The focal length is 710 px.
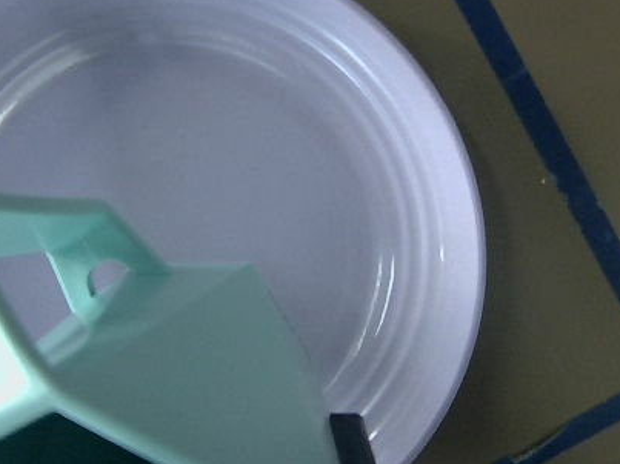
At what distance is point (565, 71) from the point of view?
0.240m

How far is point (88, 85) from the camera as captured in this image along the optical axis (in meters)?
0.226

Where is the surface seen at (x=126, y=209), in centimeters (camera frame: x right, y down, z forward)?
(-6.2, -0.7, 23.6)

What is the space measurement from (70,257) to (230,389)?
93 millimetres

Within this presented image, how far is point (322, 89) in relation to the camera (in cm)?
22.8

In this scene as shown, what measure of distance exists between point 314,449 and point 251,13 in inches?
5.35

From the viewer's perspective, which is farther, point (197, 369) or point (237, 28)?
point (237, 28)

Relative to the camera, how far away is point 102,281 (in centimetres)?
23.5

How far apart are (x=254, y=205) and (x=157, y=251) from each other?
36 mm

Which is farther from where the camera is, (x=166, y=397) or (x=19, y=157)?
(x=19, y=157)

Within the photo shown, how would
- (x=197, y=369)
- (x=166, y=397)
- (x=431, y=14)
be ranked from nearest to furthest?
(x=166, y=397)
(x=197, y=369)
(x=431, y=14)

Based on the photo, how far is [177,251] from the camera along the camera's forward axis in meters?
0.240

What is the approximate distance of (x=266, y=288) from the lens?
0.799 ft

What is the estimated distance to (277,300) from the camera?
0.244m

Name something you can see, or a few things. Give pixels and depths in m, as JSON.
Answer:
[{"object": "angular loop handle", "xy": [79, 269], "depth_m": 0.232}]

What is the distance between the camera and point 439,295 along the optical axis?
0.769 ft

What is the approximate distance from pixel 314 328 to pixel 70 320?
0.084 meters

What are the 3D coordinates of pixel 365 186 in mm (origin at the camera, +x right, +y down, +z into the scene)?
(18, -15, 236)
